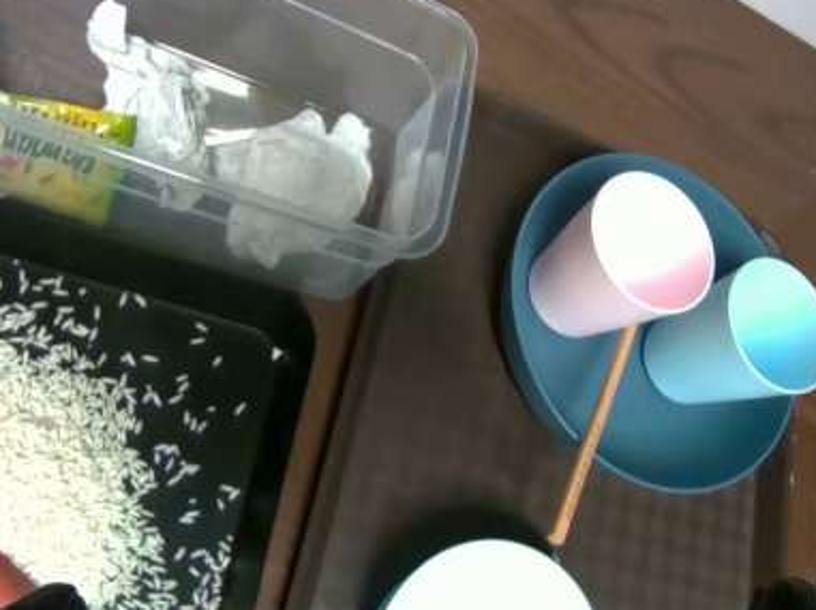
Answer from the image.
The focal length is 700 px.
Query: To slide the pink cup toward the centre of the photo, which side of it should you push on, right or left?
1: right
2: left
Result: 1
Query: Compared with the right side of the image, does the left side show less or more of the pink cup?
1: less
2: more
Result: 1
